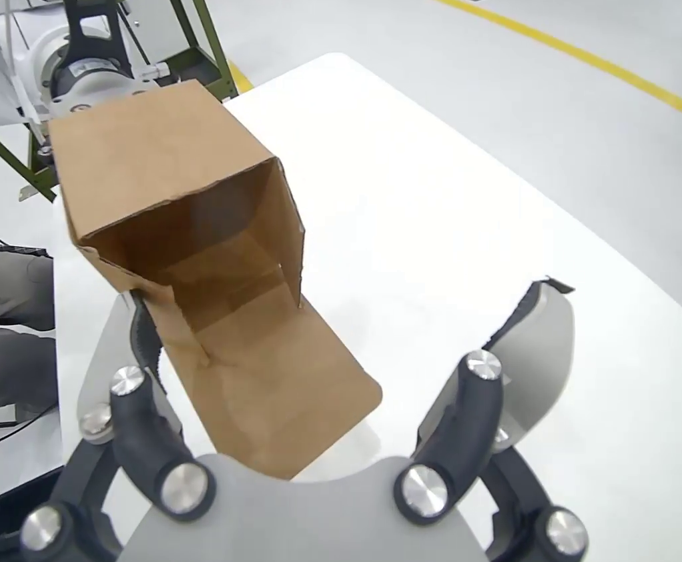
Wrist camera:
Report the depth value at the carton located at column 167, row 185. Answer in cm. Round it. 12 centimetres
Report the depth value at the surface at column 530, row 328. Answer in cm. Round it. 8 centimetres
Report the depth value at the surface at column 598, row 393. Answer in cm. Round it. 28 centimetres
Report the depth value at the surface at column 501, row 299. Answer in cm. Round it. 33 centimetres
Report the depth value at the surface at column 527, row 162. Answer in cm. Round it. 120 centimetres
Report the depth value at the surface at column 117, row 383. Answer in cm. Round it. 8 centimetres
